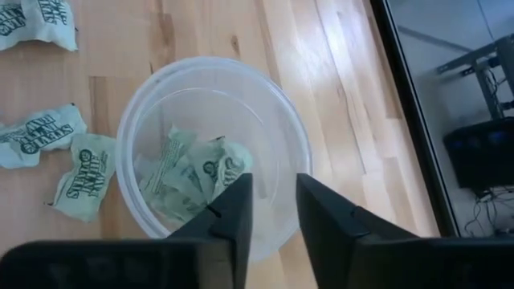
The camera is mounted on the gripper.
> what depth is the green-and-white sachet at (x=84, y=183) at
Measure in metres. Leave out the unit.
0.162
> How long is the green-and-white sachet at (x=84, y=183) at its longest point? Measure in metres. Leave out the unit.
0.051
